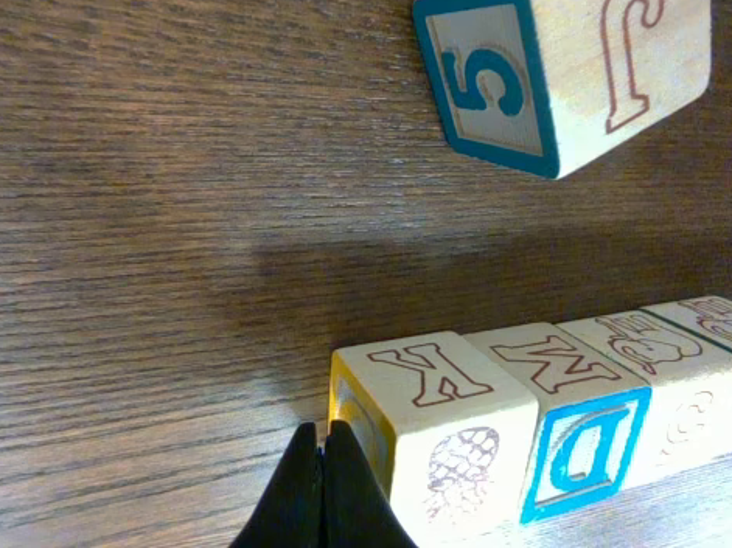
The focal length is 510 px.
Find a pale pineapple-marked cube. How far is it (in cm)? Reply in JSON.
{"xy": [693, 371], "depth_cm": 11.0}
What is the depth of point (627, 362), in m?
0.112
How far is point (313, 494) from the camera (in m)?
0.068
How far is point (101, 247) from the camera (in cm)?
8.5
